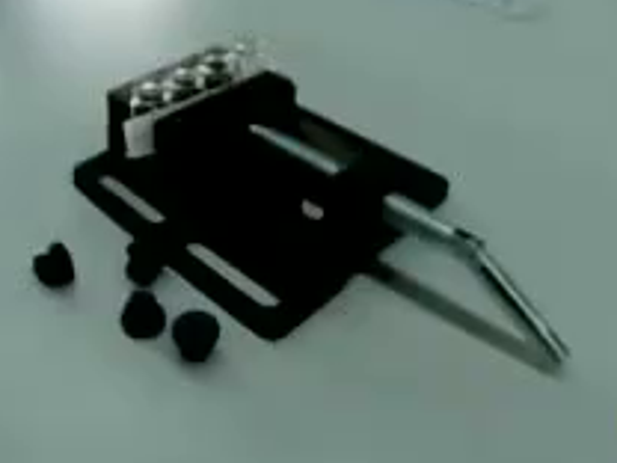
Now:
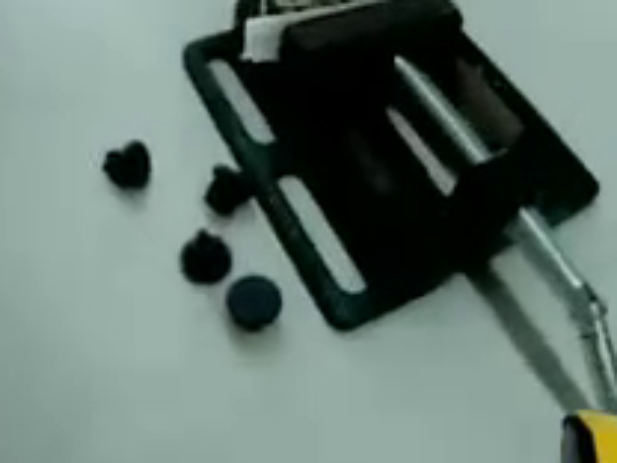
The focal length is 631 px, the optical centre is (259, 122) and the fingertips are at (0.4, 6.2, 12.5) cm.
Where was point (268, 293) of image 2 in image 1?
[205, 322]
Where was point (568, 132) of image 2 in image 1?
[408, 153]
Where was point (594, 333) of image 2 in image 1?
[482, 264]
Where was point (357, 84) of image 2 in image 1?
[225, 153]
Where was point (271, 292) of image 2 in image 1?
[208, 320]
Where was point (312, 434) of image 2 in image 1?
[279, 423]
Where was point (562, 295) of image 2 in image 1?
[445, 248]
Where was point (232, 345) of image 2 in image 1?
[183, 375]
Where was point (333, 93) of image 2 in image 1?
[209, 167]
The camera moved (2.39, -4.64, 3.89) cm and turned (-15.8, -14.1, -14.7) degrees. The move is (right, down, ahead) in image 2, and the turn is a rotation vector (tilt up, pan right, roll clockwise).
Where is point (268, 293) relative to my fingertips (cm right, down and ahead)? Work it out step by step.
Match in image 1: (205, 322)
Lens distortion: small
Without the rotation = (205, 322) rotated by (15.8, 14.1, 14.7) degrees = (334, 143)
Parallax in y = 143 - 293 = -150 px
Pixels from centre = 143 - 122 = 21 px
Depth = (focal length · move down - pixels from centre · move ahead) / parallax = (631 · (-4.64) - 21 · 3.89) / (-150) = (-2927.84 - 81.69) / (-150) = -3009.53 / (-150) = 20.1 cm
Right of the camera ≈ 0.3 cm
Down from the camera ≈ 5.6 cm
From the fingertips = (right, down, depth) - fingertips = (0.3, 5.6, 20.1) - (0.4, 6.2, 12.5) = (-0.1, -0.6, 7.6) cm
Is that point where the fingertips would close? no
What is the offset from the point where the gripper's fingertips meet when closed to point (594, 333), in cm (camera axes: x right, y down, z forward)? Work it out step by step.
Match in image 1: (482, 264)
Lens distortion: too large to triangulate
Depth by eye ≈ 17.7 cm
Right of the camera ≈ 10.9 cm
Down from the camera ≈ 6.9 cm
From the fingertips = (right, down, depth) - fingertips = (10.9, 6.9, 17.7) - (0.4, 6.2, 12.5) = (10.5, 0.7, 5.2) cm
Is that point where the fingertips would close? no
